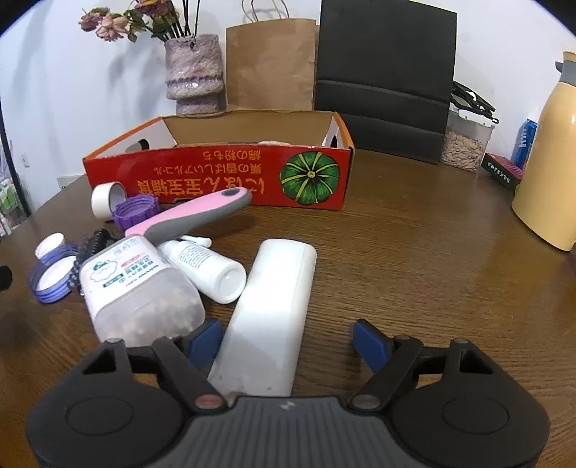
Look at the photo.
Length of the straight line joining pixel (239, 213) and pixel (346, 229), in centimeters? Digits only. Answer: 10.9
Length of the straight line joining pixel (390, 78) and pixel (271, 328), in centimeters? Digits only. Answer: 47.0
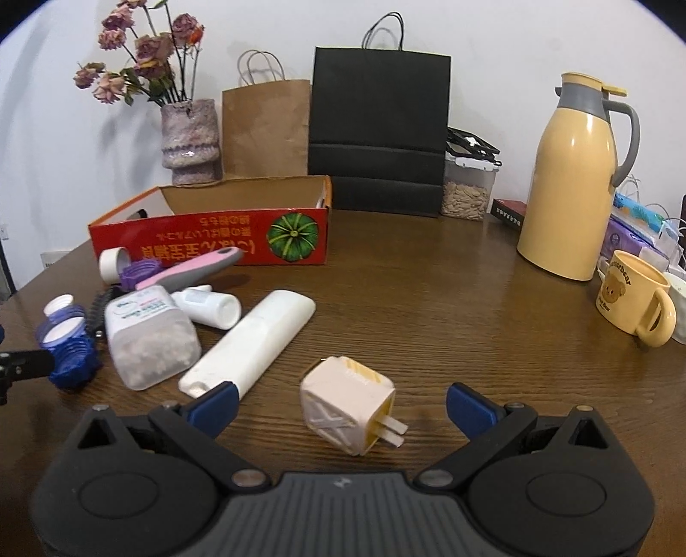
Length of the straight line joining pixel (178, 378) and pixel (109, 116), in centimeters? Digits only. Answer: 89.7
Length of the straight line joining pixel (396, 370) and pixel (349, 263), in centimeters? Digits only. Answer: 18.4
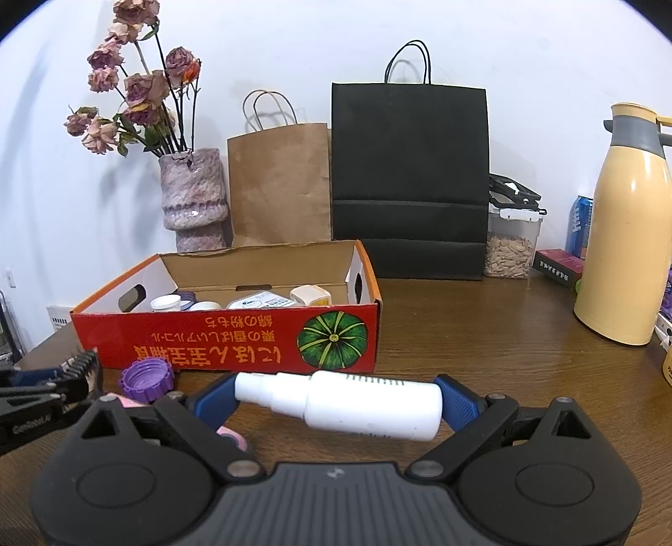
Length of the straight line joining pixel (425, 390) and pixel (333, 105), in centimeters? Digits only. Answer: 46.3
Length of the straight line joining pixel (402, 227) and pixel (206, 239), in centimeters? Digits only. Answer: 36.2
